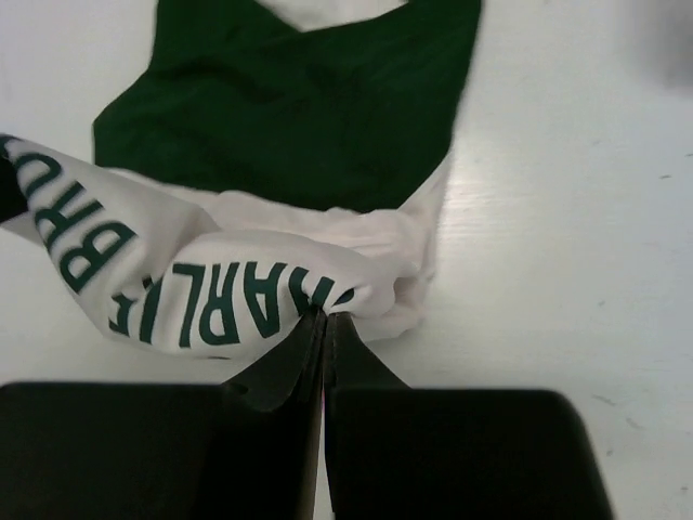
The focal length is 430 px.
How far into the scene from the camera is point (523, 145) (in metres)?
0.305

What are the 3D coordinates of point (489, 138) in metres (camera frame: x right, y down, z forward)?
(0.105, -0.094, 0.309)

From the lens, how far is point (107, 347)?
0.350m

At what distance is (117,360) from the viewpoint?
348 millimetres

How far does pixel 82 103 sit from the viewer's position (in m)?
0.360

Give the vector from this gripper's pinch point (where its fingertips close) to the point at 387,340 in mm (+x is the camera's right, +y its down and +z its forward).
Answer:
(36, 38, 166)

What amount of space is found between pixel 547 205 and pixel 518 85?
0.297 ft

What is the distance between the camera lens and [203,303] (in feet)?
0.484

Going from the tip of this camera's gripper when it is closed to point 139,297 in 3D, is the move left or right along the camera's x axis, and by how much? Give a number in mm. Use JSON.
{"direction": "left", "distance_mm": 69}

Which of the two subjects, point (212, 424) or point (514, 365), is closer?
point (212, 424)

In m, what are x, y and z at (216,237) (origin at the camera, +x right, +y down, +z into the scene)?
(-0.048, -0.011, 0.155)

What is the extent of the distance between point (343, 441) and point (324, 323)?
91 mm

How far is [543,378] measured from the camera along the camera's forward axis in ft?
0.978

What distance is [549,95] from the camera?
0.995 feet

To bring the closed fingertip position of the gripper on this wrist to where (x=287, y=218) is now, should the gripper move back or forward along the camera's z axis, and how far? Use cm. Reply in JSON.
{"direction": "forward", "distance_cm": 16.1}

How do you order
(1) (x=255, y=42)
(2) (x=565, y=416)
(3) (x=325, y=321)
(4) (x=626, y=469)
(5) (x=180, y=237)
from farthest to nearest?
(1) (x=255, y=42) → (4) (x=626, y=469) → (5) (x=180, y=237) → (3) (x=325, y=321) → (2) (x=565, y=416)

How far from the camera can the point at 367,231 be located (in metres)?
0.296

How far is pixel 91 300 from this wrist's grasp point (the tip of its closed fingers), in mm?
86

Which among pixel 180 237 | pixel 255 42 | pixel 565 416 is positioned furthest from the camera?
pixel 255 42

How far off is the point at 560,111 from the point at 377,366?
11.41 inches

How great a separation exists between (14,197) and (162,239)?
5.9 centimetres

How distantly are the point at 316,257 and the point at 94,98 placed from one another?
32.6cm

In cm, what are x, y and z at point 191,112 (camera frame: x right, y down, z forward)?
(-12.5, -12.4, 33.7)

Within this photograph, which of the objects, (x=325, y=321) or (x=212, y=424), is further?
(x=325, y=321)

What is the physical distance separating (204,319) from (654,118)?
325 millimetres

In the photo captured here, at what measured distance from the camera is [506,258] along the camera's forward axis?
30.4 cm

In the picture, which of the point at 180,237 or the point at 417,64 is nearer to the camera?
the point at 180,237
